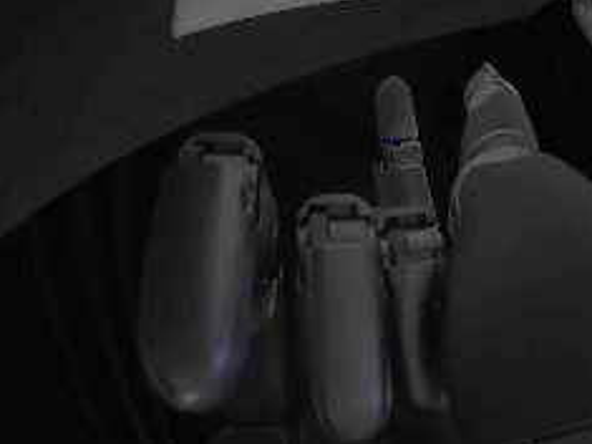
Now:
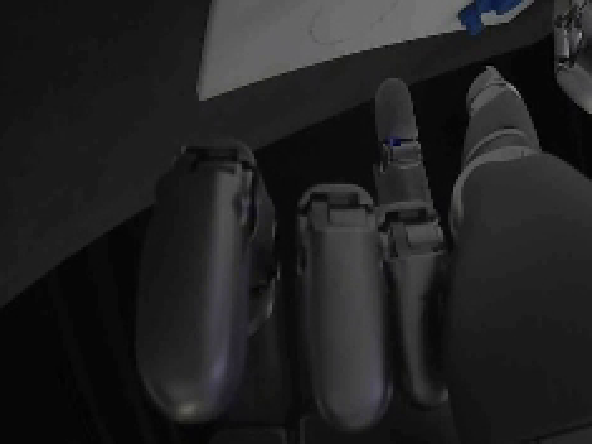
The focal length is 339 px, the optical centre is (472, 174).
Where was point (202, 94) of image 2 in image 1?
[177, 31]
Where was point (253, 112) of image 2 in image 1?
[230, 58]
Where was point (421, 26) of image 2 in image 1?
out of view
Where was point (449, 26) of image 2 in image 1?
out of view
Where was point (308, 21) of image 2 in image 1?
out of view
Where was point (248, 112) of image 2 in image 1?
[224, 57]
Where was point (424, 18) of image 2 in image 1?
out of view
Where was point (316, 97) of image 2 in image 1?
[295, 47]
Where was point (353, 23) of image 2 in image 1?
out of view
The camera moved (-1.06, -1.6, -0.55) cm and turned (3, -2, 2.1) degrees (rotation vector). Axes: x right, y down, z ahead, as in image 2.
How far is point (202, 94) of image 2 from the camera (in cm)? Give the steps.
In image 1: (177, 31)
Lens distortion: too large to triangulate
Estimated depth ~ 16.7 cm
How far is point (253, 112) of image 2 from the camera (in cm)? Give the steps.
In image 1: (230, 58)
Lens distortion: too large to triangulate
Estimated depth ~ 25.2 cm
